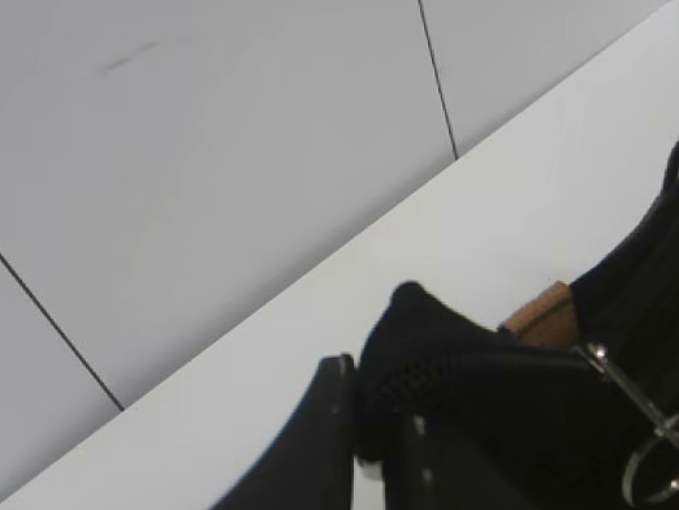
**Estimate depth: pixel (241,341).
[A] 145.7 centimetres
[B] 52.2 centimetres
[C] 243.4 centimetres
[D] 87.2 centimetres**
B

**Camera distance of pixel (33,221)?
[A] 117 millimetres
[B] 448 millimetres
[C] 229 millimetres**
B

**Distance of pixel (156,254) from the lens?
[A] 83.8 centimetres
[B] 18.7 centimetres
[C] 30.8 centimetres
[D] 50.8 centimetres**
D

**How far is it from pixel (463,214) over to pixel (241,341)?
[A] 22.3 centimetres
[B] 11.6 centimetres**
A

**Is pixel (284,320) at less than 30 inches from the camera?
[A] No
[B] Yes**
B

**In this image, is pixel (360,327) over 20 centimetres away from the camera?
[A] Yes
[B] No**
A

